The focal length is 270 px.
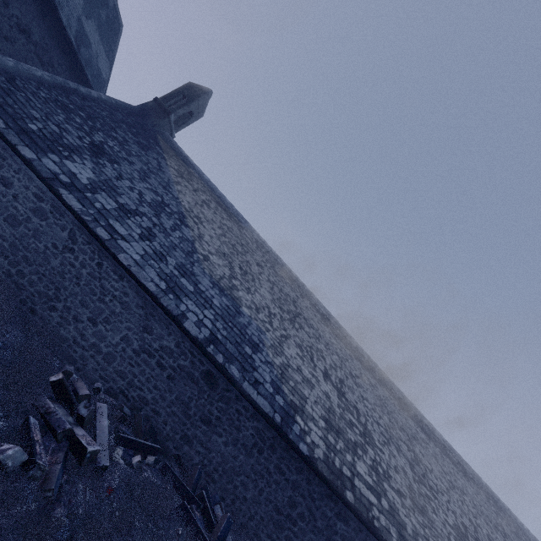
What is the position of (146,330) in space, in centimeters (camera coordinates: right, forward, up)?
(-347, 758, -167)

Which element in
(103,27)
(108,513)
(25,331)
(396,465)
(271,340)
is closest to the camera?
(108,513)

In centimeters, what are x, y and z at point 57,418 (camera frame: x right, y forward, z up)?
(-349, 444, -244)

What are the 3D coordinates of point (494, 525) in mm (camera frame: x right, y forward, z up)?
(11648, 14039, -13227)

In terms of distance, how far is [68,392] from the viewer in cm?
534

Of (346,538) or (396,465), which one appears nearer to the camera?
(346,538)

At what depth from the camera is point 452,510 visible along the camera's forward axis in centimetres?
1196

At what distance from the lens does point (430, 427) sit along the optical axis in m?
16.2

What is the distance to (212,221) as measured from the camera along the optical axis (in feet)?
41.8

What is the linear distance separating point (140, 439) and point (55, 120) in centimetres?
1060

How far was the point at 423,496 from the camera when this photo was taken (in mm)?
10984

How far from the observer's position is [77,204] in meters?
7.70

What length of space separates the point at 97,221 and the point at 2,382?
478cm

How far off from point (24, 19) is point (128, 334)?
1289cm

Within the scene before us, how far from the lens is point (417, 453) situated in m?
13.1

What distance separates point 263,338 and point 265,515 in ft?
16.1

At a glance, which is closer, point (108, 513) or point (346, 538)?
point (108, 513)

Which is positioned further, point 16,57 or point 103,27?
point 103,27

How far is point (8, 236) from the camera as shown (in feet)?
23.5

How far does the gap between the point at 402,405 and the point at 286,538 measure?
11.1m

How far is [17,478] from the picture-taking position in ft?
11.3

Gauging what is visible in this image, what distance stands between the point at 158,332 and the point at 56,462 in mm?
3769

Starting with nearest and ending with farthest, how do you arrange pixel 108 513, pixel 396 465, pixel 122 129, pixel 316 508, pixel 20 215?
1. pixel 108 513
2. pixel 20 215
3. pixel 316 508
4. pixel 396 465
5. pixel 122 129
